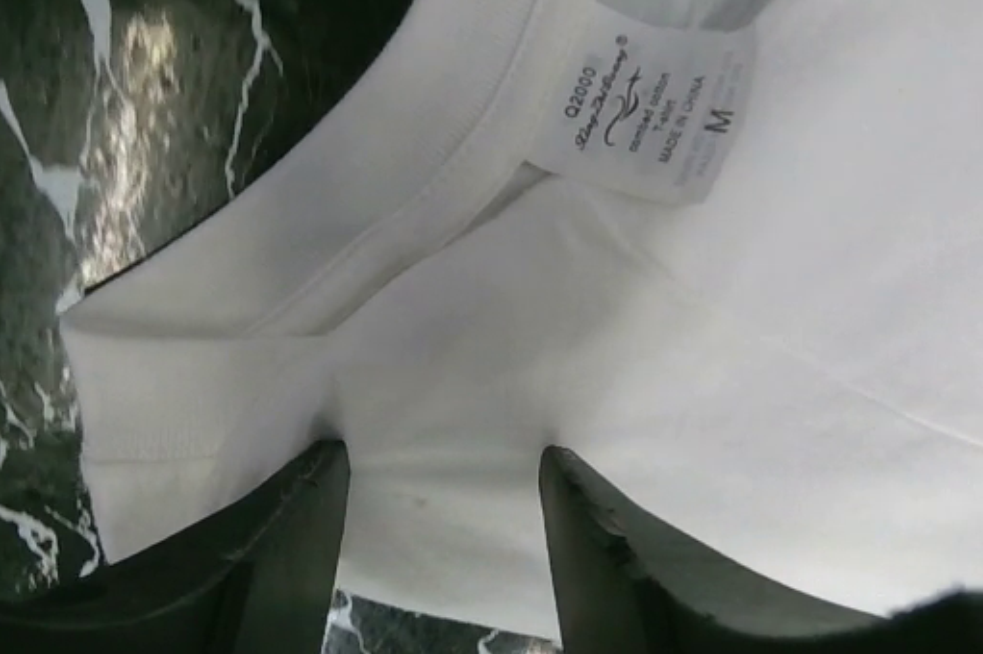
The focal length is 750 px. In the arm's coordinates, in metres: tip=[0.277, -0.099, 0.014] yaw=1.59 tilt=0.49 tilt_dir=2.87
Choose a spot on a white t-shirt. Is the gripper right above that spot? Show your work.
White t-shirt: pixel (805, 360)
Spot straight below the gripper: (434, 459)
Error right in the picture ≈ 0.074 m
Error up in the picture ≈ 0.021 m
Picture right, in the arm's axes = (cos(yaw), sin(yaw)) = (cos(1.59), sin(1.59)) = (-0.019, 1.000)
Picture up, in the arm's axes = (-sin(yaw), cos(yaw)) = (-1.000, -0.019)
Move = error right × picture right + error up × picture up = 0.074 × (-0.019, 1.000) + 0.021 × (-1.000, -0.019) = (-0.022, 0.074) m
Goal = tip + move = (0.277, -0.099) + (-0.022, 0.074) = (0.255, -0.025) m
Distance to move = √((-0.022)² + 0.074²) = 0.077 m
Lined up (within 0.02 m)? 0.077 ≥ 0.02, so no
